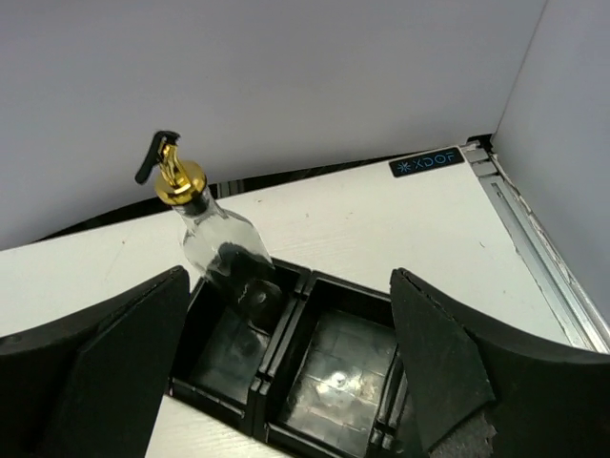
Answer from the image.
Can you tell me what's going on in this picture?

A clear glass bottle with a gold and black pouring top leans in one of several black bins on a white surface, with two dark gripper fingers in the foreground.

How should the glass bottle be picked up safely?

Grip it gently but firmly around its glass body, keeping clear of the spout on top.

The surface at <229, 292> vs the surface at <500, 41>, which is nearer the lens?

The surface at <229, 292> is closer.

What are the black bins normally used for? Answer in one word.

Storage

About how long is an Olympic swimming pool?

An Olympic swimming pool is 50 metres long.

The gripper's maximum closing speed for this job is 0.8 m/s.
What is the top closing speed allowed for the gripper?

0.8 m/s

